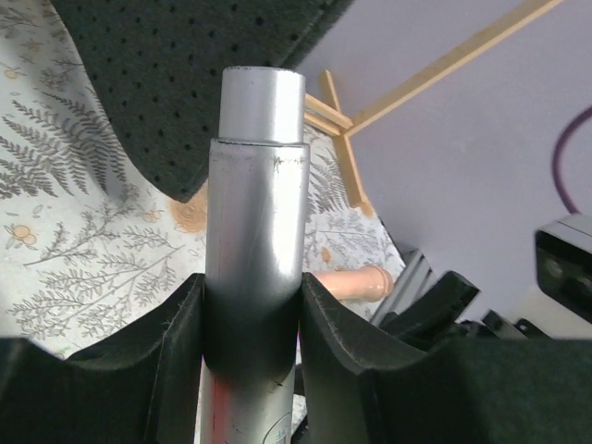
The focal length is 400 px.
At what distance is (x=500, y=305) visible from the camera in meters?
0.737

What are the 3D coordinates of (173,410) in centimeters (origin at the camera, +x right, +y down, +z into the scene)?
(-2.5, 3.9, 7.9)

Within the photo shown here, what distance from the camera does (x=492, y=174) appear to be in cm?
66.3

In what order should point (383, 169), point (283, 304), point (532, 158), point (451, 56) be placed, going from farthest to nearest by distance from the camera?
point (383, 169) → point (532, 158) → point (451, 56) → point (283, 304)

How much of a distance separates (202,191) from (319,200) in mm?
213

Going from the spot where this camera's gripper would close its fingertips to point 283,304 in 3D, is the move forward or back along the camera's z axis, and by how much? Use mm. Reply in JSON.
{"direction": "back", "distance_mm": 24}

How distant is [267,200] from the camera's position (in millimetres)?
115

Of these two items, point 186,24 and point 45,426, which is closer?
point 45,426

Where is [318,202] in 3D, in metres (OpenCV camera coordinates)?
(0.031, -0.028, 0.577)

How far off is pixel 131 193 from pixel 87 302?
0.109 m

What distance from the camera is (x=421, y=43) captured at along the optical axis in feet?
2.118

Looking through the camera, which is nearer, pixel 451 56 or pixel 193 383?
pixel 193 383

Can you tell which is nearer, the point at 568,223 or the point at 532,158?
the point at 568,223

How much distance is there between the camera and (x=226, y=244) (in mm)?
118

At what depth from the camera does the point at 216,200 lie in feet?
0.389

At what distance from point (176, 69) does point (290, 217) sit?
0.187 metres

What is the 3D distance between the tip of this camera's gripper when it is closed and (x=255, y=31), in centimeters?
14.7

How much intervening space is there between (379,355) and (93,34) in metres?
0.337

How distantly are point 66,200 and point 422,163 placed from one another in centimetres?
57.2

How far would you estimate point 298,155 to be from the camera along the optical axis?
11.8 cm

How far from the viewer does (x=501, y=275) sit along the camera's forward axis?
0.718 m

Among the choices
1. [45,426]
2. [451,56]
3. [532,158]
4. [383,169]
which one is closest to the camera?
[45,426]

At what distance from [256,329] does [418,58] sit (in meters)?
0.638

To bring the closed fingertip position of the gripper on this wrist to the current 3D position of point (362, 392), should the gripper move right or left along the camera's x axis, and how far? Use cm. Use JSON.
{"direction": "right", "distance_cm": 2.5}

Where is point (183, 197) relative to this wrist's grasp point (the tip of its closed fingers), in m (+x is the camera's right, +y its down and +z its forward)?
(-0.072, -0.039, 0.156)

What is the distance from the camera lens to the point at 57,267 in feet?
0.898

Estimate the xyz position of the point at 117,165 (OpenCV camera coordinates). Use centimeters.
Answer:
(-16.3, -5.2, 34.8)
